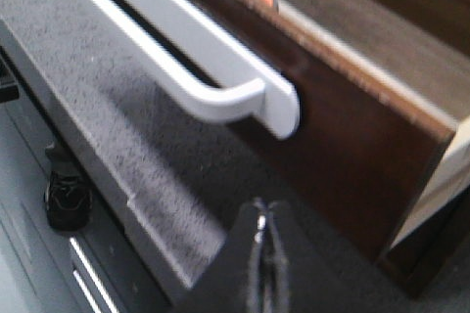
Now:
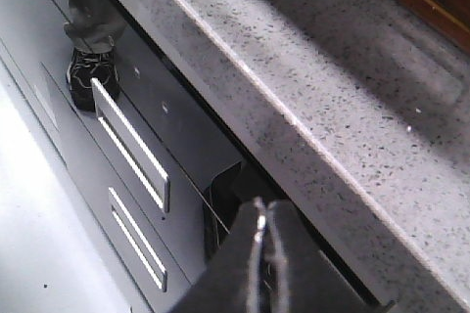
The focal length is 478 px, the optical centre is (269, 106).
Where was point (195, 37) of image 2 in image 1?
[162, 264]
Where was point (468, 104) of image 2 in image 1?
out of view
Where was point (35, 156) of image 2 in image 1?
[5, 280]
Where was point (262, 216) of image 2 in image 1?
on the gripper
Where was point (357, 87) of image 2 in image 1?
out of view
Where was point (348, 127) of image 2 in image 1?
out of view
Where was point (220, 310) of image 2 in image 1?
on the gripper
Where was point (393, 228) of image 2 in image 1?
out of view
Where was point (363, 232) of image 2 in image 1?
out of view
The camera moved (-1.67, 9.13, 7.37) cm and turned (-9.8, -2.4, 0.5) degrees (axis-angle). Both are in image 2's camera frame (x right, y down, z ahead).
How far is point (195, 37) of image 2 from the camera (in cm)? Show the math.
Match in image 1: (162, 264)
Lens distortion: small
With the camera's turn undone = (162, 264) rotated by (9.8, 2.4, -0.5) degrees = (188, 177)
Parallax in y = 177 - 37 = 140 px
Pixels from centre = 177 - 106 = 71 px
Depth = (focal length * move down - pixels from centre * move ahead) / parallax = (478 * 9.13 - 71 * 7.37) / 140 = (4364.14 - 523.27) / 140 = 3840.87 / 140 = 27.4 cm
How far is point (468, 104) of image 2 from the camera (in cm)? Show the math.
Match in image 1: out of view, so can't triangulate
Depth: about 25.3 cm
